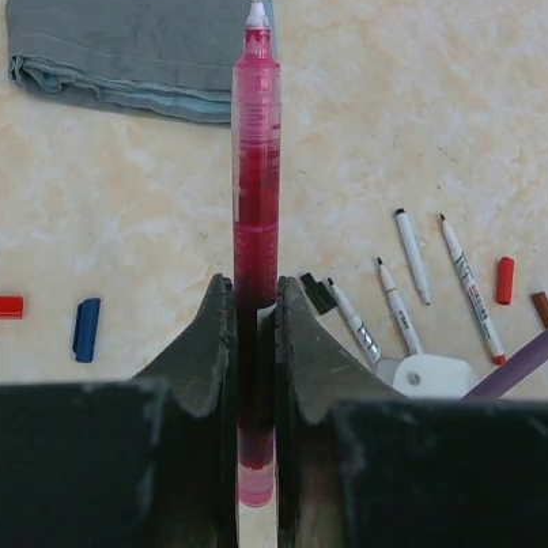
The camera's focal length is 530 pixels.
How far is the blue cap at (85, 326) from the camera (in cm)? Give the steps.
Actual size ≈ 4.2 cm
Edges: (81, 362), (90, 297)
Apparent size = √((90 − 81)² + (362 − 297)²) = 66 px
Distance from the camera = focal length × actual size / apparent size = 530 × 4.2 / 66 = 33.7 cm
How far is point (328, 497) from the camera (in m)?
0.036
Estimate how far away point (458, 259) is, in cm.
45.7
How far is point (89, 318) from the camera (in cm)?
35.0
